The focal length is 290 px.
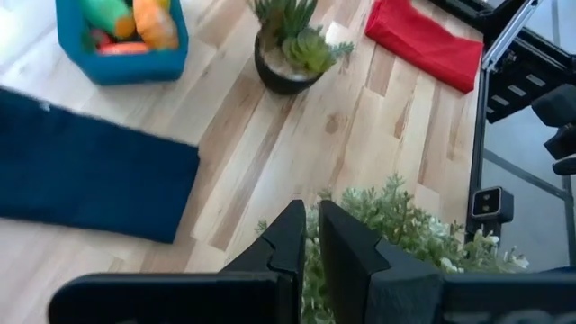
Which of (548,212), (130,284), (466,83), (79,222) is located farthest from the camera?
(548,212)

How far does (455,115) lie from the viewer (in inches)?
20.69

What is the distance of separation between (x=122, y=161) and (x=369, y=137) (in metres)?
0.334

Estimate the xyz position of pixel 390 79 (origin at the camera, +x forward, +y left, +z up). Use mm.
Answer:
(507, -175, 148)

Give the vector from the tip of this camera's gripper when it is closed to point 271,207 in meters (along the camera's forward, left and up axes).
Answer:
(0.253, 0.033, -0.034)

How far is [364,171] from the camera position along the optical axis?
1.386 feet

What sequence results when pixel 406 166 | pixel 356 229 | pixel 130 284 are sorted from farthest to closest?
pixel 406 166 > pixel 356 229 > pixel 130 284

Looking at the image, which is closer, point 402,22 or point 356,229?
point 356,229

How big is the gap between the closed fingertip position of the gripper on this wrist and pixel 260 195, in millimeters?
259

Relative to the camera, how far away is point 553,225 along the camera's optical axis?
183.0 centimetres

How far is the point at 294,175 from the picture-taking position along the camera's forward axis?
1.271ft

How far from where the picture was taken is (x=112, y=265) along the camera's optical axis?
29.1 cm

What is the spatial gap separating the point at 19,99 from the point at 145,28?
155mm

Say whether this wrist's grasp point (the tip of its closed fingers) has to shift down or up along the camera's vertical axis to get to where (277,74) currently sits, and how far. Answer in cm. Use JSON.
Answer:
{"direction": "up", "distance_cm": 13.4}

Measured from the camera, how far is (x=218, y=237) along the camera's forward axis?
1.086 ft

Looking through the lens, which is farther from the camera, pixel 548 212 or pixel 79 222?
pixel 548 212

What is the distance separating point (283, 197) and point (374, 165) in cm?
15.3

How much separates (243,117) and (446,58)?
41.7 cm

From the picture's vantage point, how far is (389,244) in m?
0.072

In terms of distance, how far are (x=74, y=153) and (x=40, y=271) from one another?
11.7 cm

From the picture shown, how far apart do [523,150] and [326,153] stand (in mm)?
2227

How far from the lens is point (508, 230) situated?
5.561 ft

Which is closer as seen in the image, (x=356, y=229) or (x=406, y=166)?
(x=356, y=229)

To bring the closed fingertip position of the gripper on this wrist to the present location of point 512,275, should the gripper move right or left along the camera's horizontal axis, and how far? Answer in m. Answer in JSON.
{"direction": "right", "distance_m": 0.018}

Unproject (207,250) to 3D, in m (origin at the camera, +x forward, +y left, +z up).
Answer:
(0.322, 0.091, -0.095)

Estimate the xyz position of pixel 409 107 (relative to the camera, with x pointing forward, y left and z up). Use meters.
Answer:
(0.497, -0.204, 0.098)

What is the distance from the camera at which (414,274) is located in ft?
0.185
